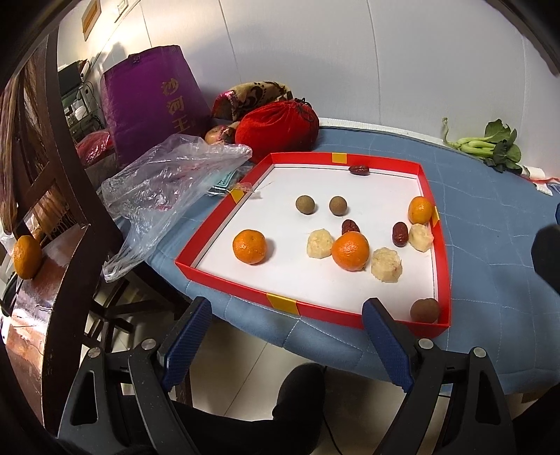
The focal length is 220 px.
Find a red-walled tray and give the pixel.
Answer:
[227,280]

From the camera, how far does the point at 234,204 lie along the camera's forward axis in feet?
0.943

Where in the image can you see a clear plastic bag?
(165, 181)

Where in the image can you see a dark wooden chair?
(65,196)

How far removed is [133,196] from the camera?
0.303 m

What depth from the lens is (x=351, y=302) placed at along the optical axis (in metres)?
0.173

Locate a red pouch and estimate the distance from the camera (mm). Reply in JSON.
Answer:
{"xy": [277, 126], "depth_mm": 344}

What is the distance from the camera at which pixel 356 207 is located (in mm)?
256

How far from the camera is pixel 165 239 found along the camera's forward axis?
11.11 inches

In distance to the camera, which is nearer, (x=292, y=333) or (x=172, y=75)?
(x=292, y=333)

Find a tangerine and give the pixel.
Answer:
(26, 257)

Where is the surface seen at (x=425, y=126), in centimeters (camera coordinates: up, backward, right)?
(26.4, -36.9, 32.3)

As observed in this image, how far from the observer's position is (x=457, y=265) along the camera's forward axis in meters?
0.173

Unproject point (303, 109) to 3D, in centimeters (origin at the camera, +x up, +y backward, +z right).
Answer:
(24.4, -34.6, 3.4)

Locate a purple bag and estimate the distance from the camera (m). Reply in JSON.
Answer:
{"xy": [154, 102], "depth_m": 0.316}

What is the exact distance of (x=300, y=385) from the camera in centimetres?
36.2

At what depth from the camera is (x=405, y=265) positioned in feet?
0.614

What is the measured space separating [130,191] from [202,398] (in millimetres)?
516

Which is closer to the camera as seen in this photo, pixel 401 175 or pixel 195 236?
pixel 195 236

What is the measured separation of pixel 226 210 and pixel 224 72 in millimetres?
518

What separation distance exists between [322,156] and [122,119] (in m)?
0.419

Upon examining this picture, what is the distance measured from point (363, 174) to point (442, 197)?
0.129 m

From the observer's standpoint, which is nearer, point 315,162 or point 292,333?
point 292,333
